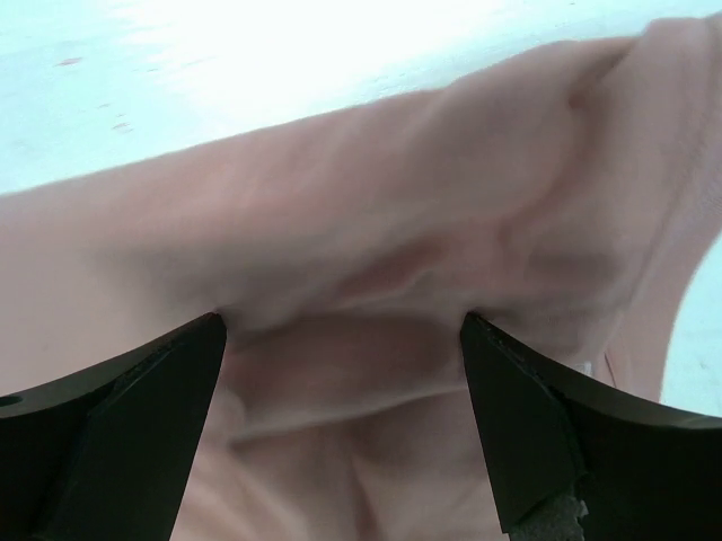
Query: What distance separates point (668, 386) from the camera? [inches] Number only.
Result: 6.5
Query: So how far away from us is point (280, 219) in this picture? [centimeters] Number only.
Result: 13.4
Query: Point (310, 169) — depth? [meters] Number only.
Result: 0.134
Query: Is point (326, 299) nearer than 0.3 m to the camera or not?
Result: yes
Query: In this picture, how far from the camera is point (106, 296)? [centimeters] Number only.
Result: 15.4
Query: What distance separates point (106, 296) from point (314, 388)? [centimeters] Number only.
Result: 8.0
